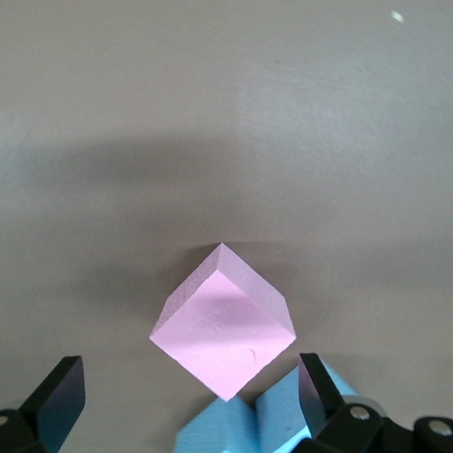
1. Which horizontal and vertical shift centers the end effector on the light blue block at pixel (225,428)? [m]
0.018 m to the right and 0.088 m down.
2. From fingertips to the pink block at pixel (225,325), what's the distance? [m]
0.050 m.
3. With 0.2 m more along my pointing direction, would I still be short of the light blue block at pixel (225,428)? Reply YES or NO.
NO.
